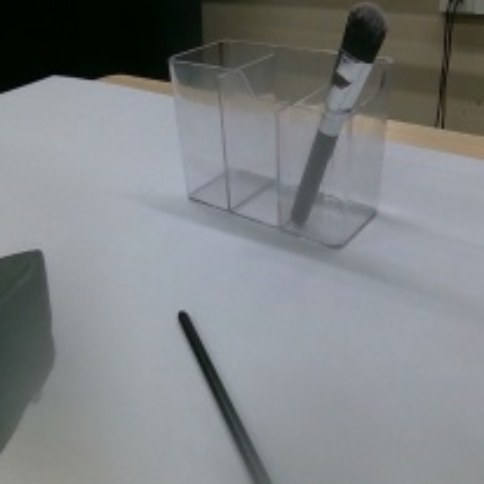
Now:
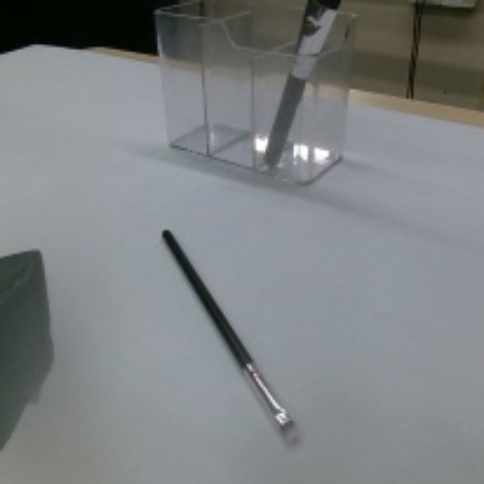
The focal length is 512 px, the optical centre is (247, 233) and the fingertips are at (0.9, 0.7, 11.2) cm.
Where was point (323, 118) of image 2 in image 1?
[356, 173]
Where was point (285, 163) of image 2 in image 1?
[314, 221]
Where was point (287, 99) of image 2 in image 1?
[316, 156]
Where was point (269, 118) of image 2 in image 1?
[295, 170]
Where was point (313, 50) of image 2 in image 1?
[345, 105]
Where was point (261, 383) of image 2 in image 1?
out of view
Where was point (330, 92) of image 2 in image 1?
[363, 143]
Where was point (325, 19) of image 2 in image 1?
[359, 73]
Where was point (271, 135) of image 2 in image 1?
[298, 193]
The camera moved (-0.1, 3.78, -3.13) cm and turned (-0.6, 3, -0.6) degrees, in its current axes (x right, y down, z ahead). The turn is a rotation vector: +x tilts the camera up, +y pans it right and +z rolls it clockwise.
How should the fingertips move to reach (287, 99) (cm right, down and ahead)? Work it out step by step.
Match in image 1: (316, 156)
Lens distortion: small
With the camera's turn undone = (316, 156) rotated by (0.6, -3, 0.6) degrees = (290, 152)
Disparity in y = 152 - 99 = 53 px
Pixels from centre = 152 - 233 = -81 px
Depth = (focal length * move down - pixels from centre * move ahead) / disparity = (512 * 3.78 - (-81) * (-3.13)) / 53 = (1935.36 - 253.53) / 53 = 1681.83 / 53 = 31.7 cm
Right of the camera = (x - centre x) * depth / focal length = (287 - 247) * 31.7 / 512 = 2.5 cm
Down from the camera = (y - centre y) * depth / focal length = (99 - 233) * 31.7 / 512 = -8.3 cm
From the fingertips = (right, down, depth) - fingertips = (2.5, -8.3, 31.7) - (0.9, 0.7, 11.2) = (1.6, -9.0, 20.5) cm
If I closed now, would that point be between the fingertips? no
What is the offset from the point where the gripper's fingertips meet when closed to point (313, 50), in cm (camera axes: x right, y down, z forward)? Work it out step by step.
Match in image 1: (345, 105)
Lens distortion: small
With the camera's turn undone = (345, 105) rotated by (0.6, -3, 0.6) degrees = (319, 101)
Disparity in y = 101 - 50 = 51 px
Pixels from centre = 101 - 233 = -132 px
Depth = (focal length * move down - pixels from centre * move ahead) / disparity = (512 * 3.78 - (-132) * (-3.13)) / 51 = (1935.36 - 413.16) / 51 = 1522.2 / 51 = 29.8 cm
Right of the camera = (x - centre x) * depth / focal length = (313 - 247) * 29.8 / 512 = 3.8 cm
Down from the camera = (y - centre y) * depth / focal length = (50 - 233) * 29.8 / 512 = -10.7 cm
From the fingertips = (right, down, depth) - fingertips = (3.8, -10.7, 29.8) - (0.9, 0.7, 11.2) = (2.9, -11.4, 18.6) cm
If I closed now, would that point be between the fingertips? no
